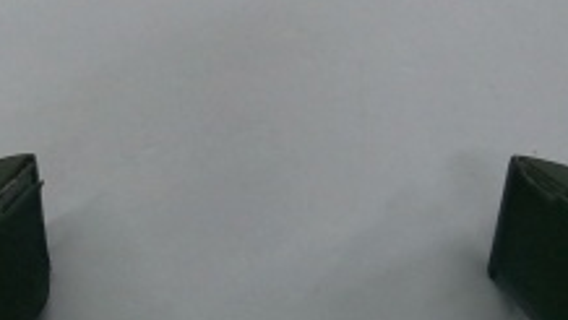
(1) Quick sanity check: pixel (199, 256) more than 0.05 metres out from the camera?
Solution: Yes.
(2) I want to know how far pixel (548, 188) is from the camera. Answer in meters.
Solution: Approximately 0.083 metres.
(3) In this picture, how far from the camera is pixel (311, 282) in meters?
Solution: Approximately 0.102 metres.
(4) How far off is pixel (204, 152) from whoever took this picture in meters?
Solution: Approximately 0.113 metres.
(5) Work out how far pixel (115, 243) is from the camera's viewpoint. Answer in meters.
Solution: Approximately 0.102 metres.
(6) What's the range from the camera to pixel (556, 245) in meters?
Solution: Approximately 0.081 metres.
(7) I'm wondering how far pixel (548, 188) is from pixel (556, 245). Answer in meters.
Solution: Approximately 0.008 metres.
